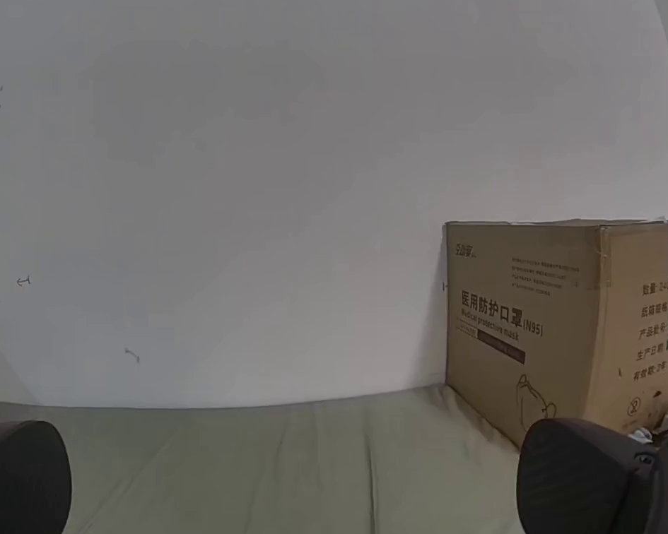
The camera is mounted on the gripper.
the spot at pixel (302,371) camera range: 43.9 inches
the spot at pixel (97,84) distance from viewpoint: 36.2 inches
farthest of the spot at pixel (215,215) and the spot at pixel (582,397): The spot at pixel (215,215)
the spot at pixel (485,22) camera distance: 44.1 inches
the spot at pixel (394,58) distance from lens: 42.4 inches
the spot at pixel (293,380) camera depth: 43.8 inches
